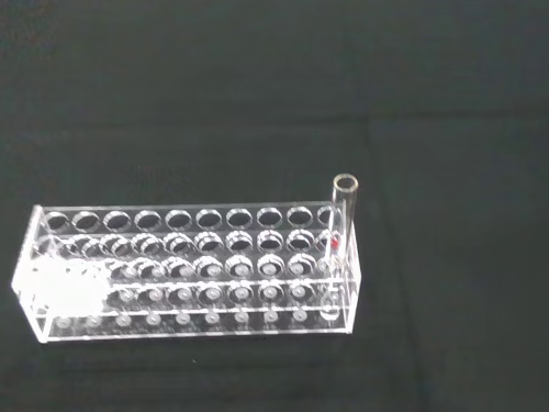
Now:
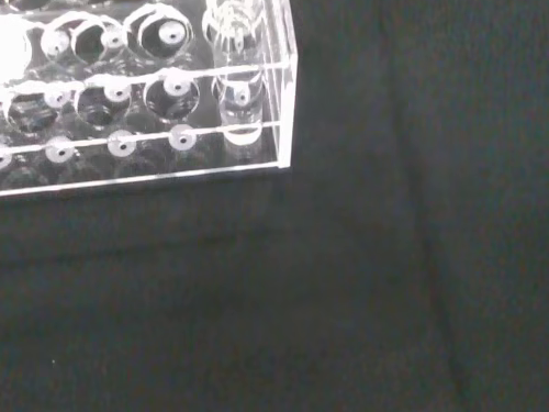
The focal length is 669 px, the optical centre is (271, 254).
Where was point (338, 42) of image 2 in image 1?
[377, 277]
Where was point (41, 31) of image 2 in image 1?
[245, 261]
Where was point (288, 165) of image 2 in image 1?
[351, 332]
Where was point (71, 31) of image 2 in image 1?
[259, 262]
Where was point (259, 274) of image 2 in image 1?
[334, 381]
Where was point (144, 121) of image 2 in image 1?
[284, 301]
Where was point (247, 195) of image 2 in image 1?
[329, 344]
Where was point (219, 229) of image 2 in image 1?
[314, 358]
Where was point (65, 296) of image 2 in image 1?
[238, 383]
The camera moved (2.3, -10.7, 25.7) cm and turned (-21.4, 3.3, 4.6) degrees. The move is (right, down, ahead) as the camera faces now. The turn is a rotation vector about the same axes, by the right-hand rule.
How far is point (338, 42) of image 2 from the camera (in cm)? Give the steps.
In image 1: (377, 277)
Lens distortion: small
Corrected for the turn = (377, 277) rotated by (21.4, -3.3, -4.6) degrees = (334, 11)
Disparity in y = 11 - 42 = -31 px
Pixels from centre = 11 - 254 = -243 px
Depth = (focal length × move down - pixels from centre × move ahead) / disparity = (669 × (-10.7) - (-243) × 25.7) / (-31) = (-7158.3 - (-6245.1)) / (-31) = -913.2 / (-31) = 29.5 cm
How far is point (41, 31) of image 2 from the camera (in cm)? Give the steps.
In image 1: (245, 261)
Lens distortion: small
Corrected for the turn = (245, 261) rotated by (21.4, -3.3, -4.6) degrees = (193, 4)
Disparity in x = 193 - 41 = 152 px
Pixels from centre = 193 - 271 = -78 px
Depth = (focal length × move right - pixels from centre × move ahead) / disparity = (669 × 2.3 - (-78) × 25.7) / 152 = (1538.7 - (-2004.6)) / 152 = 3543.3 / 152 = 23.3 cm
